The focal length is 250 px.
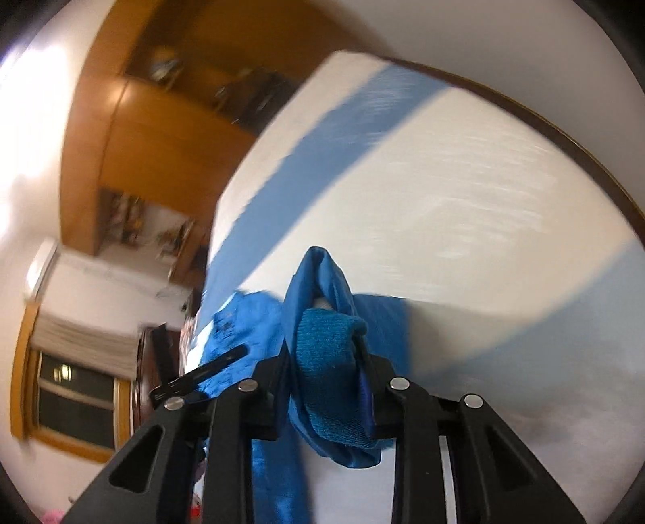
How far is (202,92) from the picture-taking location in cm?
146.9

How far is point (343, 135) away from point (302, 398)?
484 mm

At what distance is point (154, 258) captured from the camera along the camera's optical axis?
2.753 metres

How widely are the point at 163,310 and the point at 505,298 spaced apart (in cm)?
316.5

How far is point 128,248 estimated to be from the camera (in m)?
2.570

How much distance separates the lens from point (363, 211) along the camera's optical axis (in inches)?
13.17

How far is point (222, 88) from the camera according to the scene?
1541 millimetres

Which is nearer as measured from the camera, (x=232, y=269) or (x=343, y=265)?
(x=343, y=265)

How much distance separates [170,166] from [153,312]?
169.7cm

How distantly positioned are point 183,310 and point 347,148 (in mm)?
2918

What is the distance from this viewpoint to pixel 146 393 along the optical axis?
1.826 meters

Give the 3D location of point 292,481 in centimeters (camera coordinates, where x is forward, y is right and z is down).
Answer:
(25.5, -4.3, 29.0)

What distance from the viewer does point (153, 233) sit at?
274.1 cm

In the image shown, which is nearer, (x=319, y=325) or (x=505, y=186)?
(x=319, y=325)

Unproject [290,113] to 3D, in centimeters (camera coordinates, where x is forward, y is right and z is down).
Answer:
(79.4, -12.4, -61.4)

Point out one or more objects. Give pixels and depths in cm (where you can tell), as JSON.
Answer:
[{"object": "dark slim bar", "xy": [205, 371], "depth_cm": 27.6}, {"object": "window", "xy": [72, 399]}]

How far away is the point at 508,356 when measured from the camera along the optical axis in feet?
0.496

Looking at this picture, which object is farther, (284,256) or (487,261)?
(284,256)
